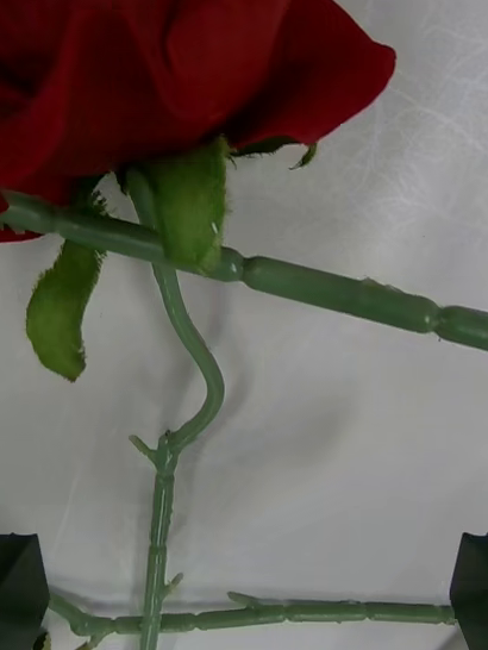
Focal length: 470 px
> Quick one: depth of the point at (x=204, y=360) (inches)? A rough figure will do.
5 inches from the camera.
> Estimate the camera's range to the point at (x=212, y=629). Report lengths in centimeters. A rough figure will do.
Its depth is about 18 centimeters.
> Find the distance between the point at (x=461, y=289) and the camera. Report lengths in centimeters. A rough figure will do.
The depth is 12 centimeters.
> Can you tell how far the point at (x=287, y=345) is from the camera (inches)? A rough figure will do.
Roughly 5 inches from the viewpoint.
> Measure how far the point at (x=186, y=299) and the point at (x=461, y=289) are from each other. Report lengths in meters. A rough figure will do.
About 0.07 meters apart.
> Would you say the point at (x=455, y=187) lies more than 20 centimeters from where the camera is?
No.
